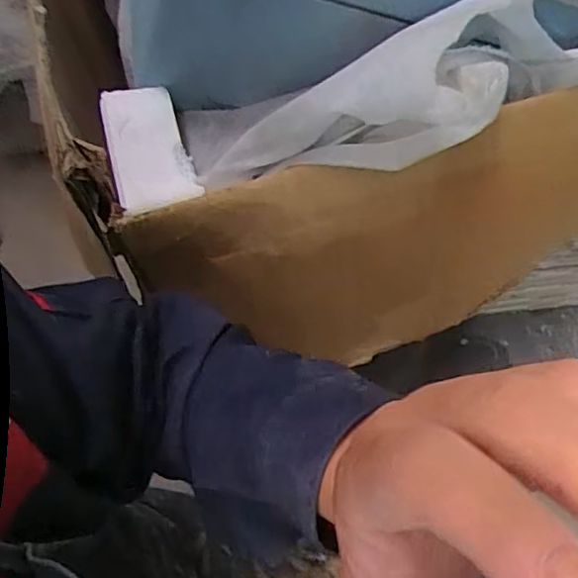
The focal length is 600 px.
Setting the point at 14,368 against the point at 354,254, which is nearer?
the point at 14,368

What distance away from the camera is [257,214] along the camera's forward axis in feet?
1.44

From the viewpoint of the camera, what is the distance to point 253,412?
306 millimetres

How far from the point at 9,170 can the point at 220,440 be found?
109.3 cm

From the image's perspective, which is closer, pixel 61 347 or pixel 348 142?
pixel 61 347

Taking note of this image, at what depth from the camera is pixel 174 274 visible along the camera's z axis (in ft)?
1.50

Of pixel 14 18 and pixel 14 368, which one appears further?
pixel 14 18

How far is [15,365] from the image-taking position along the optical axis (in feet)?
1.04

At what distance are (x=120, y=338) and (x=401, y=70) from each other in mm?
222

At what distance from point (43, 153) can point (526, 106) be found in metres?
1.04

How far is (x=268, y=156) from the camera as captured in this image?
0.43 m

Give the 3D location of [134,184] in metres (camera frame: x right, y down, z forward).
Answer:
(-0.115, -0.077, 0.448)

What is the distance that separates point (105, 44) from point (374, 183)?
1.807ft

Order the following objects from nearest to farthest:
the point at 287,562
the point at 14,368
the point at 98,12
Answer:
the point at 14,368 → the point at 287,562 → the point at 98,12

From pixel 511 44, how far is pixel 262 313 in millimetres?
272

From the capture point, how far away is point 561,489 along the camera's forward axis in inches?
5.06

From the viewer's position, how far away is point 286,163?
43.2 centimetres

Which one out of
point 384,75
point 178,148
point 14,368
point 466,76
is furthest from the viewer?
point 178,148

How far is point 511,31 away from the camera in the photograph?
1.358ft

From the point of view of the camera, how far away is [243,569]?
56.1 cm

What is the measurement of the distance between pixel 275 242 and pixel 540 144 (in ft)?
0.77

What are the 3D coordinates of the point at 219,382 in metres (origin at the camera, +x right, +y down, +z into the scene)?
(-0.039, 0.052, 0.338)

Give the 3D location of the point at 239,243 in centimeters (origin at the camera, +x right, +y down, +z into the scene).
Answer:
(-3.7, -3.4, 45.1)
